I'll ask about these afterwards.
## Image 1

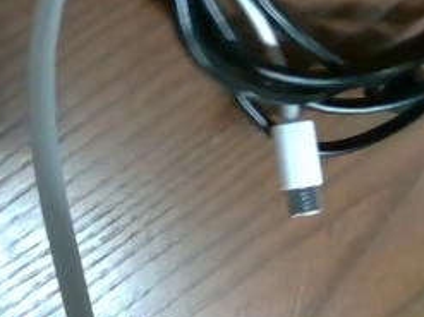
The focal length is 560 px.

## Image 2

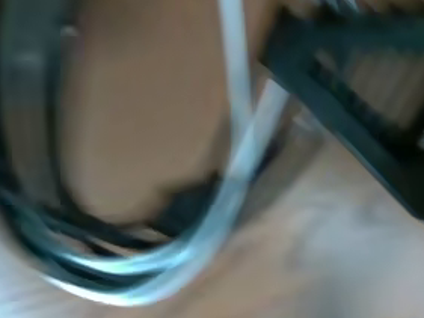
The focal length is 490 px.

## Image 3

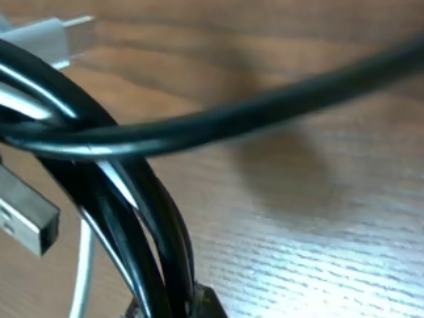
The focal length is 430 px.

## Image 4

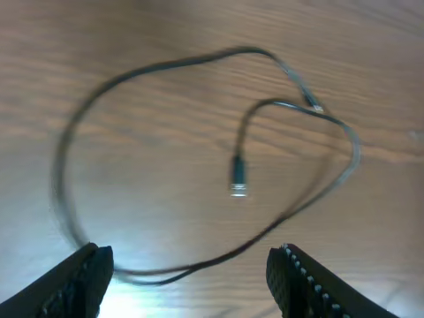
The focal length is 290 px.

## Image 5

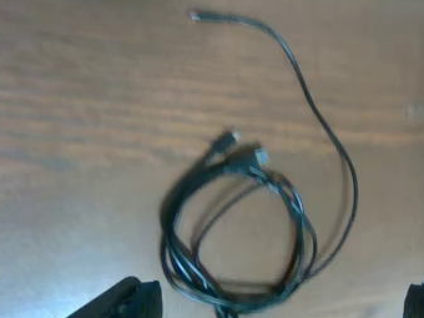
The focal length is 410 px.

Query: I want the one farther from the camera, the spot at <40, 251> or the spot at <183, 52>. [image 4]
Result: the spot at <183, 52>
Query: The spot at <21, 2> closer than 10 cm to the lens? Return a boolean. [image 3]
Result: false
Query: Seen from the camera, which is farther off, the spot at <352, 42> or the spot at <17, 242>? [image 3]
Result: the spot at <17, 242>
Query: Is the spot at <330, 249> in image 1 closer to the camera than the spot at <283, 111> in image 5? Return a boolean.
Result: true
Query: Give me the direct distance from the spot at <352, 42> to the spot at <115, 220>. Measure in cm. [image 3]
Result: approximately 11.5 cm
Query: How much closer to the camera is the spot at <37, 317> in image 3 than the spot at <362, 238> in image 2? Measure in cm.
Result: 18.4 cm
